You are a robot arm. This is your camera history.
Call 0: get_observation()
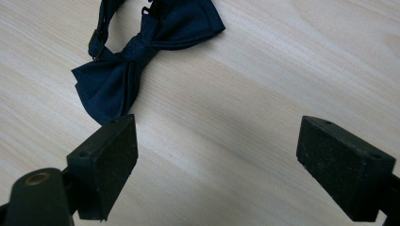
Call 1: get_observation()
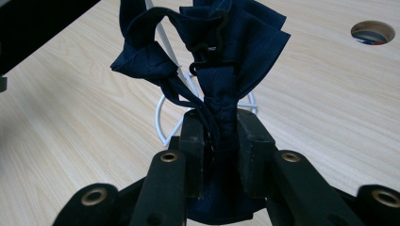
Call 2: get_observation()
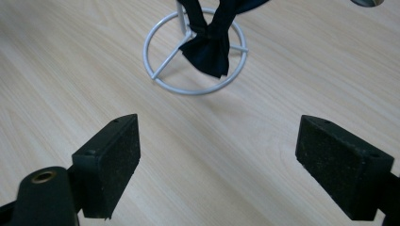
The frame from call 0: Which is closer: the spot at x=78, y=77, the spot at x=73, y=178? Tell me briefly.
Going with the spot at x=73, y=178.
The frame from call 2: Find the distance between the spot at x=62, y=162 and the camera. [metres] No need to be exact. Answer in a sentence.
It's roughly 0.23m from the lens.
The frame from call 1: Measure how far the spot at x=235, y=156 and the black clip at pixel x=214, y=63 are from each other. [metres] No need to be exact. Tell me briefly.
roughly 0.04m
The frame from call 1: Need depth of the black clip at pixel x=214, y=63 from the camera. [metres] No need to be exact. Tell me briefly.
Around 0.09m.
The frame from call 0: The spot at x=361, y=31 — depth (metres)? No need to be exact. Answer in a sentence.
The spot at x=361, y=31 sits about 0.14m away.
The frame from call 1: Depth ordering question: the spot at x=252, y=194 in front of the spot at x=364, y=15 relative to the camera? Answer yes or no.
yes
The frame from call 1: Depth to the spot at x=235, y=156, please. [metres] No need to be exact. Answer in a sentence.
The camera is 0.09m from the spot at x=235, y=156.
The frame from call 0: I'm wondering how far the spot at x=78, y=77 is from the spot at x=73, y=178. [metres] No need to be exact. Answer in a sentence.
They're about 0.11m apart.
